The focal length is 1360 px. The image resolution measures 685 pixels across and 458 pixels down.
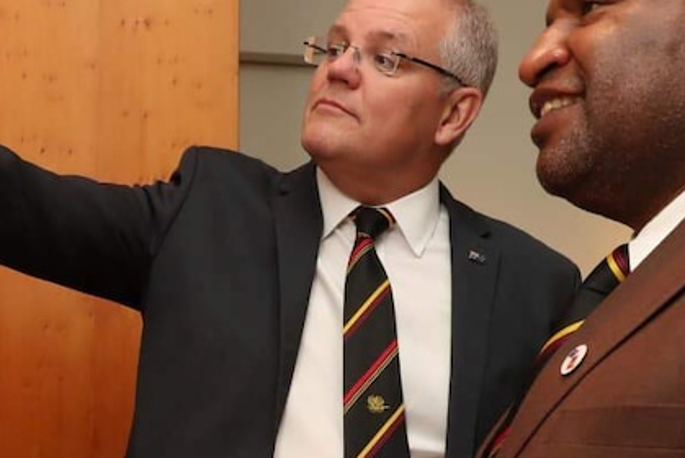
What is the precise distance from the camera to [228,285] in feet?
6.93

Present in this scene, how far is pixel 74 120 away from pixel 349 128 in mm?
856

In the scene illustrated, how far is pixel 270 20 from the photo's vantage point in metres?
4.53

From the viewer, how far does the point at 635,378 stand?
1229 millimetres

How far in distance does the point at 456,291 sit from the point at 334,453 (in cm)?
34

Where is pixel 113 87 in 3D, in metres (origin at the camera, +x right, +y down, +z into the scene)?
(-0.49, -0.30, 2.91)

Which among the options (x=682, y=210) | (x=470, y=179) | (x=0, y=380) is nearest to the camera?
(x=682, y=210)

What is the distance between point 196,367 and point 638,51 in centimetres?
86

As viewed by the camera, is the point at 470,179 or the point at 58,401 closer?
the point at 58,401

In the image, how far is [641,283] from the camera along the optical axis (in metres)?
1.35

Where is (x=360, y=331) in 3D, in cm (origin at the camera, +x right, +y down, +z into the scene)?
(3, 16, 207)

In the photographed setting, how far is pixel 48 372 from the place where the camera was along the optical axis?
277cm

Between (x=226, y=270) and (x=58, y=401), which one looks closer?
(x=226, y=270)

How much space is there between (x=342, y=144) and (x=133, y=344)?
0.82m

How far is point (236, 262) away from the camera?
214 cm

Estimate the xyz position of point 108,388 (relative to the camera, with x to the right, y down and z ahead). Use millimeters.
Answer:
(-484, 330, 2790)

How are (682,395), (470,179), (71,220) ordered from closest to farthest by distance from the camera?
(682,395) < (71,220) < (470,179)

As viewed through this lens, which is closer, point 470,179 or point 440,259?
point 440,259

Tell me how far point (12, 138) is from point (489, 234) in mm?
1111

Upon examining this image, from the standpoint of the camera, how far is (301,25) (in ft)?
15.0

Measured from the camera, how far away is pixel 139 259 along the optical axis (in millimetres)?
2166

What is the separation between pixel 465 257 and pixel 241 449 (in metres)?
0.50

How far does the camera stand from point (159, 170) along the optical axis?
290cm
